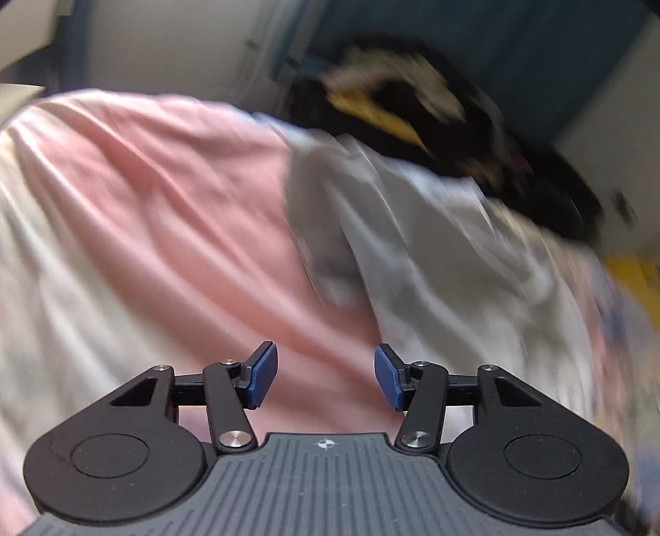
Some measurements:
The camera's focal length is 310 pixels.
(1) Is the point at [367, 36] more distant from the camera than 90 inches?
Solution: no
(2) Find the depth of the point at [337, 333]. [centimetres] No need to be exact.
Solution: 24 centimetres
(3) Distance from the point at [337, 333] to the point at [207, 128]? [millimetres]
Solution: 242 millimetres
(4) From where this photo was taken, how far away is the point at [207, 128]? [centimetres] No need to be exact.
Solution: 28 centimetres
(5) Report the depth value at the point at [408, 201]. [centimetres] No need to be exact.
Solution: 26 centimetres
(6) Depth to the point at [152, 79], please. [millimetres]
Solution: 1023 millimetres
